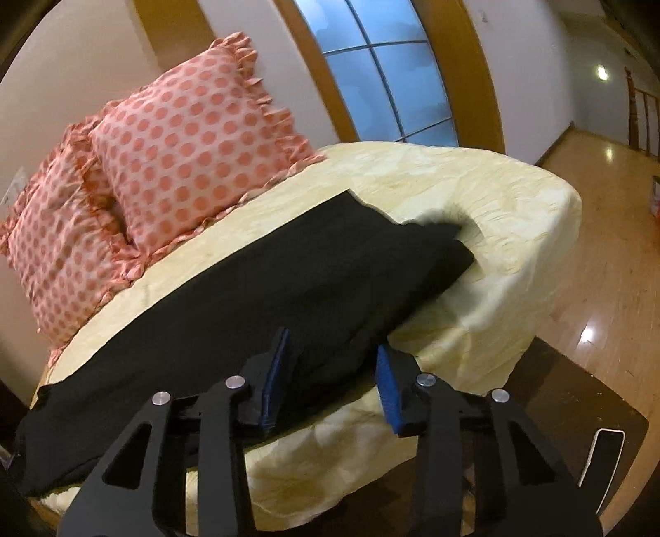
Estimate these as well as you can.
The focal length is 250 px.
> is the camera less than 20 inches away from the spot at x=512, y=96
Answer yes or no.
no
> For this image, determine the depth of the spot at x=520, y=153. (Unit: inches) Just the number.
44.4
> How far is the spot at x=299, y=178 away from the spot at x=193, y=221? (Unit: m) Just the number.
0.215
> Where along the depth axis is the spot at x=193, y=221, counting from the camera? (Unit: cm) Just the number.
42.5
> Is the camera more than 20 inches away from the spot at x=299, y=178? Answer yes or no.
no
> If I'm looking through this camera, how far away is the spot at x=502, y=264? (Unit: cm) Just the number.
12.5
